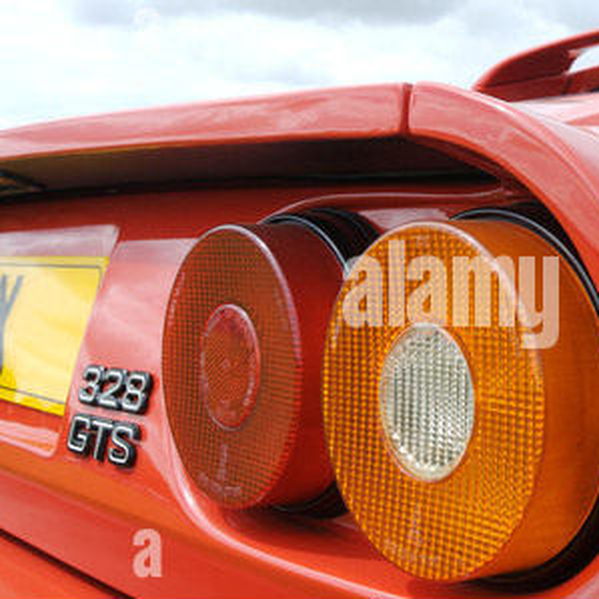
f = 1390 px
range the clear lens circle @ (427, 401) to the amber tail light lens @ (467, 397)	2 centimetres
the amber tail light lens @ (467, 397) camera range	62 centimetres
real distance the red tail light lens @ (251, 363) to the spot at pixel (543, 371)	19 centimetres
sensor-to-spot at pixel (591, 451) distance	62 centimetres
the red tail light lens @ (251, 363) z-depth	73 centimetres
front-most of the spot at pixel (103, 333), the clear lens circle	the clear lens circle
